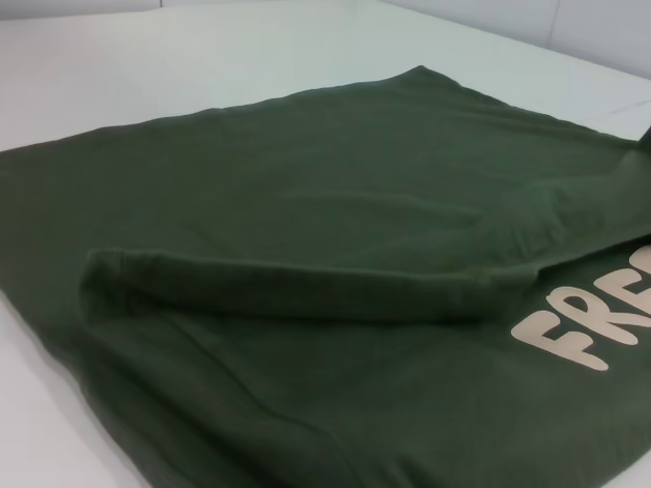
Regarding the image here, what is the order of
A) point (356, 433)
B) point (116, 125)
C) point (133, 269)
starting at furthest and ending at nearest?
point (116, 125) > point (133, 269) > point (356, 433)

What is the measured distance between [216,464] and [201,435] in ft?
0.044

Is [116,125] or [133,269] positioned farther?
[116,125]

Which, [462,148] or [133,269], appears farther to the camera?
[462,148]

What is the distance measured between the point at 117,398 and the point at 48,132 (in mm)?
305

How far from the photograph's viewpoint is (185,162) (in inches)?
18.03

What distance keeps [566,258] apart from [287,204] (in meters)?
0.173

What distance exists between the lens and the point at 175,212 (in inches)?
15.35

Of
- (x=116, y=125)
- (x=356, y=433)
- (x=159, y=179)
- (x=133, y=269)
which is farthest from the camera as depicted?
(x=116, y=125)

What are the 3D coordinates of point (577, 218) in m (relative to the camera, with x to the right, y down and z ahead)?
(0.164, -0.017, 0.415)

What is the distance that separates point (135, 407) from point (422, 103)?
45.9cm

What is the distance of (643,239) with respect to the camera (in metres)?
0.410

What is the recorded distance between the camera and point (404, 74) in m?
0.704

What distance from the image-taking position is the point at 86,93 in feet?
1.858

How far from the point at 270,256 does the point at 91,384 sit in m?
0.127

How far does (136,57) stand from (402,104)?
0.948 feet

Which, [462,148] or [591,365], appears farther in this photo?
[462,148]

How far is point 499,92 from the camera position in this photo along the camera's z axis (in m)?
0.694

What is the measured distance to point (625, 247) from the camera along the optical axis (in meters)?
0.399

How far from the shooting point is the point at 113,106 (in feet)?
1.791

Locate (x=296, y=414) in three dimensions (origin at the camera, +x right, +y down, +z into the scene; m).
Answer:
(-0.011, 0.067, 0.248)

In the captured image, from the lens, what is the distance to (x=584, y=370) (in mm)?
292

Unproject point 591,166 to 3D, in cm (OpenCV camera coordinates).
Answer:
(21.2, -6.2, 51.1)
